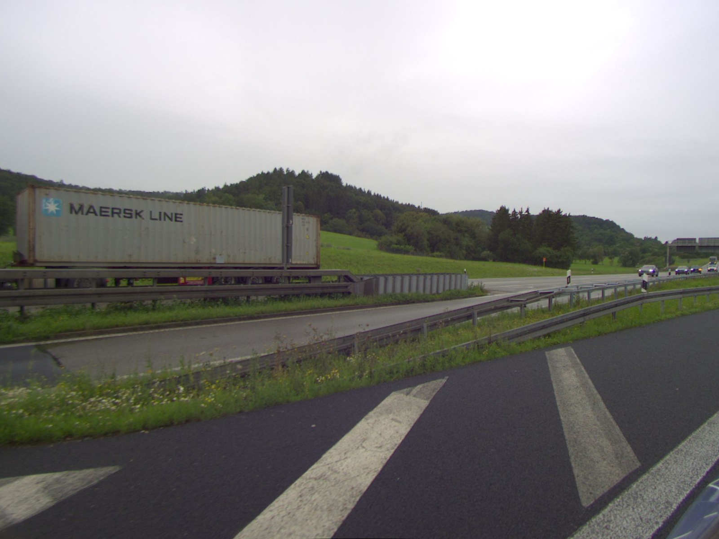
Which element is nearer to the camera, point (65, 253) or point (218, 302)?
point (218, 302)

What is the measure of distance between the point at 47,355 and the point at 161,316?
336 cm

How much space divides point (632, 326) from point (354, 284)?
8.35 m

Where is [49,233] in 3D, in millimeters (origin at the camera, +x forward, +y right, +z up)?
(14900, -10282, 1136)

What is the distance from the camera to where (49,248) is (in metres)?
14.9

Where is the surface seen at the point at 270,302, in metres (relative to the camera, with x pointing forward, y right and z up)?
(13.00, -2.57, -0.92)

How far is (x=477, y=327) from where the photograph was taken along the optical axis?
9.70 meters

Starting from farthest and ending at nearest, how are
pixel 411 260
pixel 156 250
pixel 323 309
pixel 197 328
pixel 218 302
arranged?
1. pixel 411 260
2. pixel 156 250
3. pixel 323 309
4. pixel 218 302
5. pixel 197 328

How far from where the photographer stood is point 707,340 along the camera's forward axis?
891 cm

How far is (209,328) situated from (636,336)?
926cm

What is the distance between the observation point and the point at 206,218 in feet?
61.5

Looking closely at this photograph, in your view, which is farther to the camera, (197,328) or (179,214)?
(179,214)

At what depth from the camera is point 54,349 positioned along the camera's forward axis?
298 inches

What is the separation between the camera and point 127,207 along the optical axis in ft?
54.4

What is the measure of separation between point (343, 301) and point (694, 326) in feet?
31.2

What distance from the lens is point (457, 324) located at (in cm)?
955

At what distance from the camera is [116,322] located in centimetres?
971

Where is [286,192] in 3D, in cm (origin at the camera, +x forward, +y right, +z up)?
(1401, -231, 233)

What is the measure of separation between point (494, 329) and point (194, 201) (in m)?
13.9

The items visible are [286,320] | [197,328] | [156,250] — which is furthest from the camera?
[156,250]

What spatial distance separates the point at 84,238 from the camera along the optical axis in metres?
15.6

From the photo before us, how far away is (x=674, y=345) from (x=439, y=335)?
14.8 ft

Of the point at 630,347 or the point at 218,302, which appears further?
the point at 218,302
